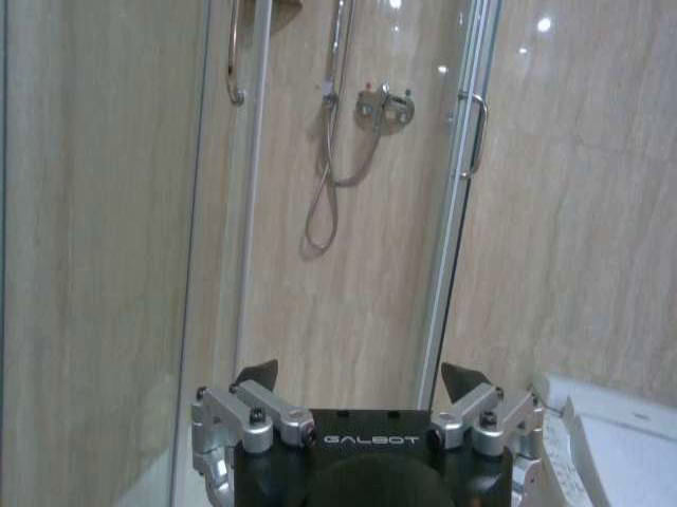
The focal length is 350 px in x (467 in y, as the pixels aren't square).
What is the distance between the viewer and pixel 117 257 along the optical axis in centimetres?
79.8

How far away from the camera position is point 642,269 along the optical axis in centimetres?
122.4

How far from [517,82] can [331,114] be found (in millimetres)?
672

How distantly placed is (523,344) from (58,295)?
1.405m

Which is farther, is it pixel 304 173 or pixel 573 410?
pixel 304 173

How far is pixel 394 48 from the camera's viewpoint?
1.281 meters

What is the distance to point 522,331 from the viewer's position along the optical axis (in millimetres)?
1295

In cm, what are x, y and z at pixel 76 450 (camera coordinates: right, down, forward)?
(-64.1, 34.8, 82.4)

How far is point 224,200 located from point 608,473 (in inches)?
54.36

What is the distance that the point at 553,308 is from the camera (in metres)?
1.273

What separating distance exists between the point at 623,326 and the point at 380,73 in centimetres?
112.1

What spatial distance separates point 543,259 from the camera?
1267mm

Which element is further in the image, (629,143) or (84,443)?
(629,143)

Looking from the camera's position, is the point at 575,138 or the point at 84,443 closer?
the point at 84,443

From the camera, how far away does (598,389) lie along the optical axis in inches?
45.90

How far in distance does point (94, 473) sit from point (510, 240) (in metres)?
1.392

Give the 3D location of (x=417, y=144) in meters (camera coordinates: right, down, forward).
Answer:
(0.272, -0.316, 1.296)

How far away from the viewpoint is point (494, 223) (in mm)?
1280

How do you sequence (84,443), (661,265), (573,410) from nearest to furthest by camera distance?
(84,443), (573,410), (661,265)

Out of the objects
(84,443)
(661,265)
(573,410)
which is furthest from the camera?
(661,265)

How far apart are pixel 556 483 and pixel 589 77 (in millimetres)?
996

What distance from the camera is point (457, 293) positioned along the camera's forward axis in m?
1.313

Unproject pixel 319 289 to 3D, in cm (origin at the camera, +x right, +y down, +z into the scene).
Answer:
(-9.8, 9.9, 138.2)
